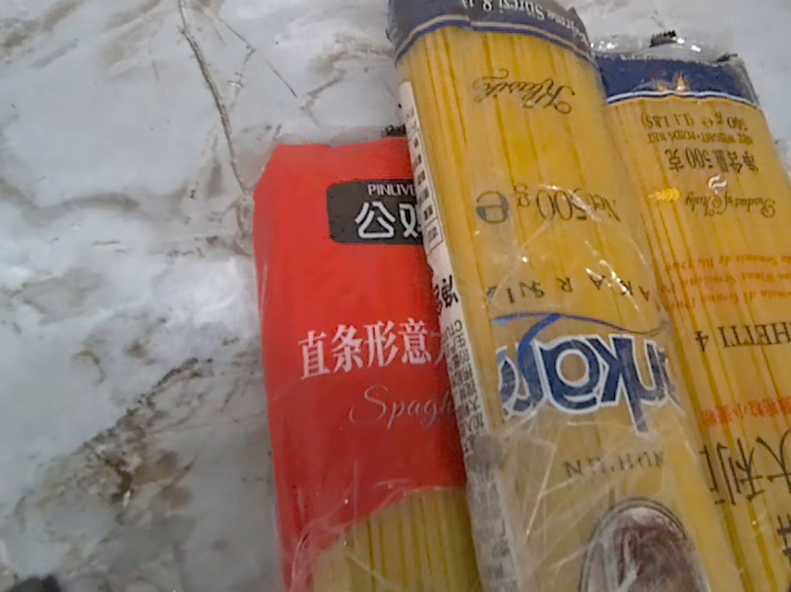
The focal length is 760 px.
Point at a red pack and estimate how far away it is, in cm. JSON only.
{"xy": [361, 414], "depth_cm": 19.1}
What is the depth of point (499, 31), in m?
0.23
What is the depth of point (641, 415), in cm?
18.5
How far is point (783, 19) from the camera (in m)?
0.33
